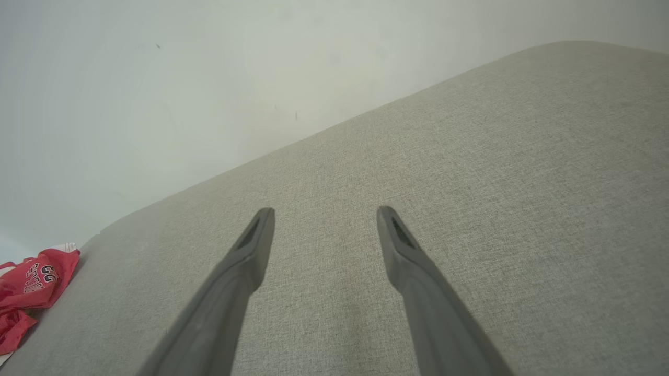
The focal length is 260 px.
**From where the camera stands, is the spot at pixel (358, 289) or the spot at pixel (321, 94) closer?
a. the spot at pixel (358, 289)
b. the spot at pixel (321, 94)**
a

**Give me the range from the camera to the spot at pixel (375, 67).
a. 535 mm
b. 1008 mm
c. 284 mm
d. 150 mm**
a

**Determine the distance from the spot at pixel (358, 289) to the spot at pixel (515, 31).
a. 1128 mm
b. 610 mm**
b

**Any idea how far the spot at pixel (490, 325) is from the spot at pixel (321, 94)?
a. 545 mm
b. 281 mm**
a

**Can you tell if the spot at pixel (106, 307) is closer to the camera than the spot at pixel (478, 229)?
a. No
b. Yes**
a

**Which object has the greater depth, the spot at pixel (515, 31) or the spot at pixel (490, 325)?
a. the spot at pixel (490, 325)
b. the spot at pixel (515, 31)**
b

